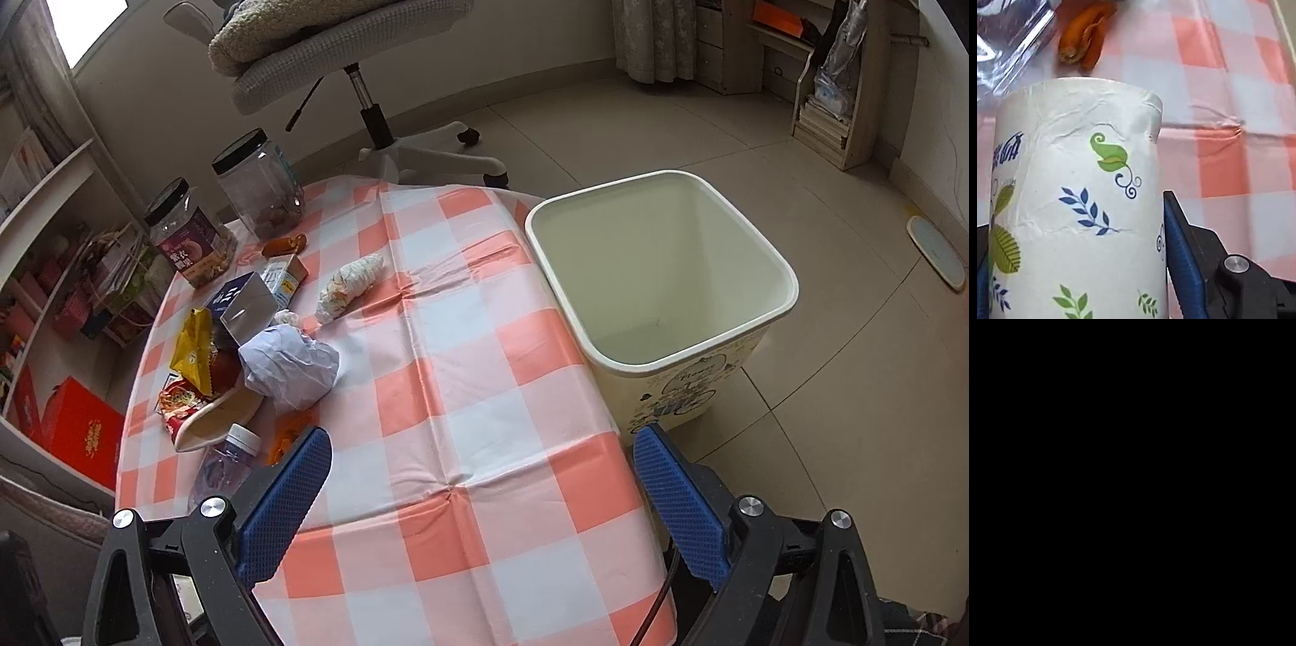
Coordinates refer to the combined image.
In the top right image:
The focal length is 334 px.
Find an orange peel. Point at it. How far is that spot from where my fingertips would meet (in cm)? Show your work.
Where the fingertips would meet: pixel (1089, 206), depth: about 13.1 cm
Orange peel: pixel (1085, 32), depth: about 23.7 cm
Ahead = object depth - fingertip depth = 23.7 - 13.1 = 10.6 cm
Right of the fingertips: about -0.3 cm
Down from the fingertips: about -9.9 cm
Straight-line distance = sqrt(ahead^2 + right^2 + down^2) = sqrt(10.6^2 + (-0.3)^2 + (-9.9)^2) = 14.5 cm
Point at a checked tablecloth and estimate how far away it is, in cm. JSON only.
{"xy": [1204, 64], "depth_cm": 28.3}
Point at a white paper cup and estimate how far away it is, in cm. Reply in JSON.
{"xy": [1080, 247], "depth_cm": 7.6}
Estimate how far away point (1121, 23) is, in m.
0.271
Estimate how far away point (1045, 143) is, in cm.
9.1
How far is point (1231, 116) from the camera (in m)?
0.271
